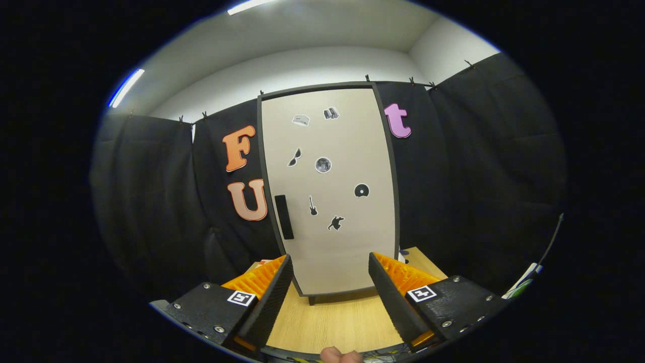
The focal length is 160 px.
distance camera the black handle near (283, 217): 42 cm or so.
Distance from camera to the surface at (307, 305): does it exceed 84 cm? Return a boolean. False
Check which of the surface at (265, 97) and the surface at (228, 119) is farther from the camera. My answer is the surface at (228, 119).
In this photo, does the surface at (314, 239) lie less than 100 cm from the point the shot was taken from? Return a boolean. True
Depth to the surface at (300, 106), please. Approximately 41 cm.
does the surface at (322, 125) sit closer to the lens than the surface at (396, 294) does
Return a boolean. False
